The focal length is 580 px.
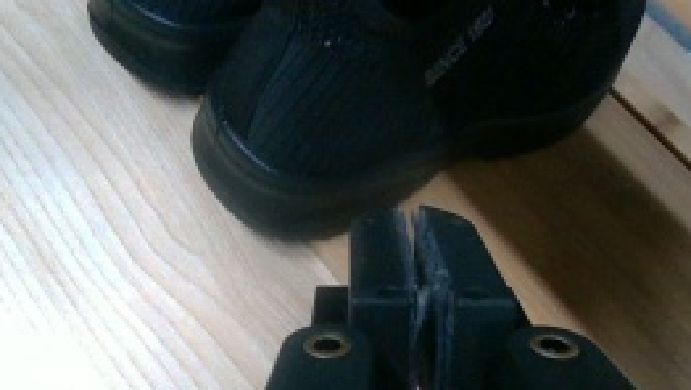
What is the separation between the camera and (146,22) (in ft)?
0.797

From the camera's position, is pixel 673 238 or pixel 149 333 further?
pixel 673 238

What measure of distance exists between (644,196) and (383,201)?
0.156 metres

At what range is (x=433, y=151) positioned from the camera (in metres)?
0.245

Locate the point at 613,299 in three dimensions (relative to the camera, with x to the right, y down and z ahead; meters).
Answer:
(0.128, 0.050, 0.269)

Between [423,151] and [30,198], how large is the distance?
170 mm

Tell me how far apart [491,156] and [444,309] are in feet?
0.733

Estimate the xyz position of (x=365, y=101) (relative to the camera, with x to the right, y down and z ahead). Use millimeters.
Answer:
(7, -32, 203)

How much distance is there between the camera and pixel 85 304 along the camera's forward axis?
22.9cm

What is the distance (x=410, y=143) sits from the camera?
22.9cm

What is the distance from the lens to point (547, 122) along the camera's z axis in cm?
28.5

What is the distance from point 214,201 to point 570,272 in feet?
0.564

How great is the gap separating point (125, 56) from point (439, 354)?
224 millimetres

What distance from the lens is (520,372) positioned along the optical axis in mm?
66

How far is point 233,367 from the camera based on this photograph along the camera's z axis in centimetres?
22.6

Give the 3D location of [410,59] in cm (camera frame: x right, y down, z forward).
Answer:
(2.3, -4.7, 20.2)

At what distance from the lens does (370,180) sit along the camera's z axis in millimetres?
230

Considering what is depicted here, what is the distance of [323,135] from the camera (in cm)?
20.7

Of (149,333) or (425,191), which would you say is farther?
(425,191)

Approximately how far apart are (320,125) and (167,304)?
100mm

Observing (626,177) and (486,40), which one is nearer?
(486,40)
